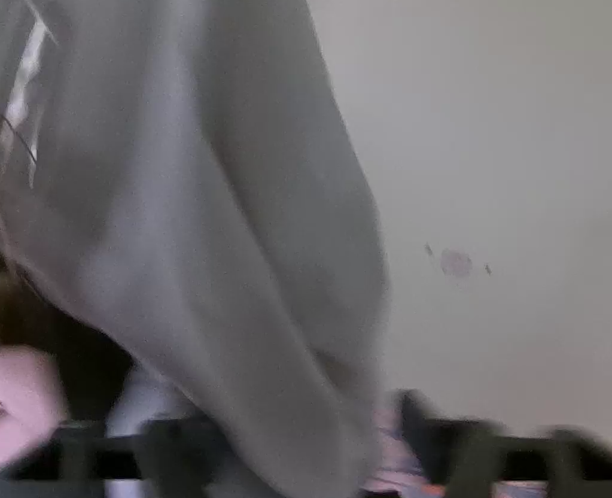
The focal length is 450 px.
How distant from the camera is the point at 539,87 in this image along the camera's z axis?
53.3 cm

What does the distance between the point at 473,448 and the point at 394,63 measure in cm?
71.3

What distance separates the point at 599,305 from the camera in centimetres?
46.7

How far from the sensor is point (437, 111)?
636 mm

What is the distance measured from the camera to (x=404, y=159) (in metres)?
0.669

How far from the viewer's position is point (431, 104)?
0.642 meters

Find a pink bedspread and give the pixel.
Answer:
(15,441)

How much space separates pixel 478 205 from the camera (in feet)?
1.924

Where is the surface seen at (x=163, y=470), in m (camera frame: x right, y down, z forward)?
(-0.026, 0.039, 0.071)

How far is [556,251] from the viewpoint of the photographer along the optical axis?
0.511m

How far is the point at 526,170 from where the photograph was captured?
0.544m

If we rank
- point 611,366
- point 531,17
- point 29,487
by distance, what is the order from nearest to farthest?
point 29,487
point 611,366
point 531,17

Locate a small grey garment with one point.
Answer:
[196, 180]

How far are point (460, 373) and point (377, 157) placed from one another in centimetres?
35.4

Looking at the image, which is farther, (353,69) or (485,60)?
(353,69)

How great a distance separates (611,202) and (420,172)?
28.1 cm

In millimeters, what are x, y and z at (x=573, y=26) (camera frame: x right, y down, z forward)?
(367, -331, 497)

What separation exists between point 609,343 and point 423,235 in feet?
0.996

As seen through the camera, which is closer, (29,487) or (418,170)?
(29,487)
